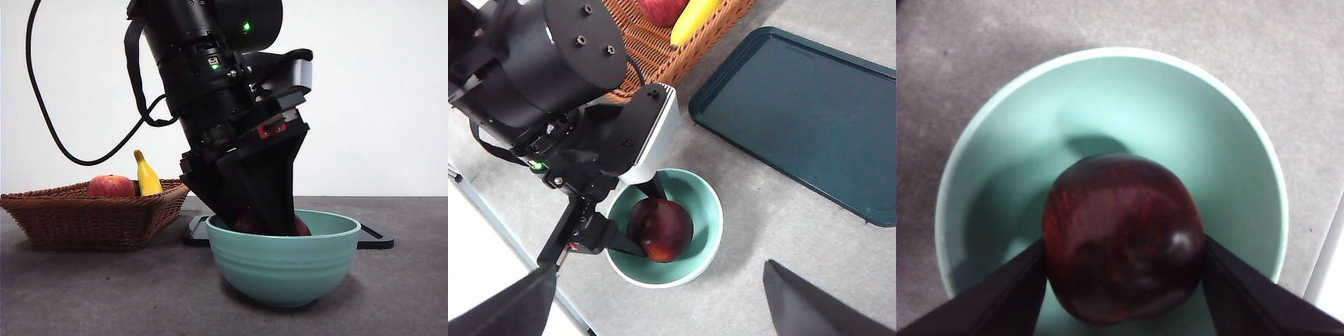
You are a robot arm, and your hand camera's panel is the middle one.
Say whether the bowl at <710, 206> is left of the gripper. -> no
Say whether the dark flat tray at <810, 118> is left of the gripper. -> no
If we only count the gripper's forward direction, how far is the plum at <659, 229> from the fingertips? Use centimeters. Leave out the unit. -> 18.2
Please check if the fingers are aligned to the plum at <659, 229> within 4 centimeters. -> no
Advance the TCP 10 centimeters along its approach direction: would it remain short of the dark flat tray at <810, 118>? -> yes
